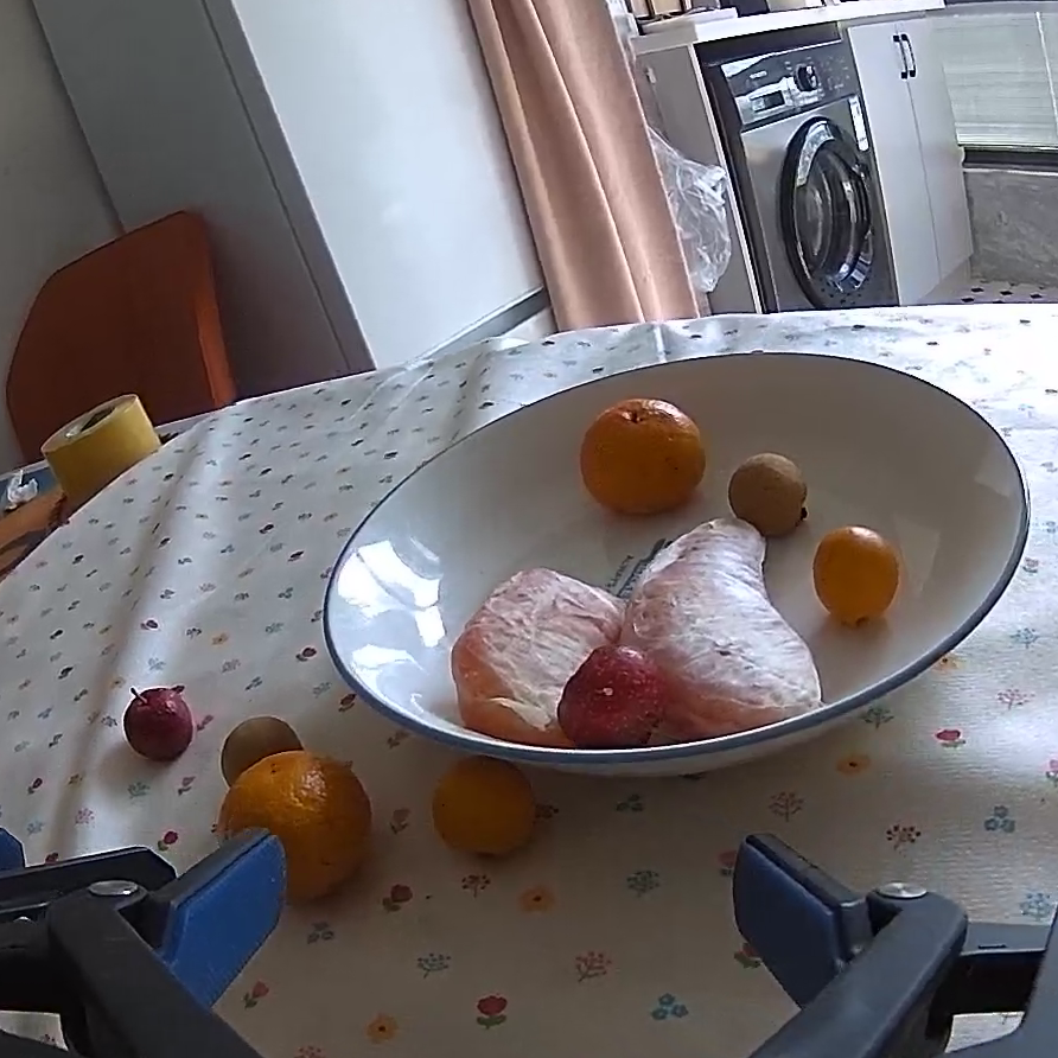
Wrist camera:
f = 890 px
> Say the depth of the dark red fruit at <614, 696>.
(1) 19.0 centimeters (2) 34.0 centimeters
(1)
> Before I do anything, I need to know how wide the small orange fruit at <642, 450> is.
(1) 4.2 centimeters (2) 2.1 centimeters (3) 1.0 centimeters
(1)
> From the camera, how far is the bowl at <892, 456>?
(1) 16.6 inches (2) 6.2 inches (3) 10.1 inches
(3)
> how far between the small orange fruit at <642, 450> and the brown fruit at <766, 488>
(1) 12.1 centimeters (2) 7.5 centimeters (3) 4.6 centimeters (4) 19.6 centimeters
(3)
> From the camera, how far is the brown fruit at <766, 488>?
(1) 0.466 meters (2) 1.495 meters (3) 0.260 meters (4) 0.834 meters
(3)
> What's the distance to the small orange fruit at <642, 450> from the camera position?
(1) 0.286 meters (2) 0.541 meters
(1)
